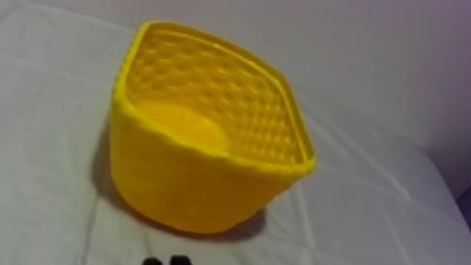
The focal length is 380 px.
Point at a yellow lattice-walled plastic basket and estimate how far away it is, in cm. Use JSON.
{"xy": [212, 152], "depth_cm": 23.8}
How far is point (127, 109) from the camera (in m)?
0.239
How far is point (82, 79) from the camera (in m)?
0.425
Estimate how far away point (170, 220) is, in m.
0.302
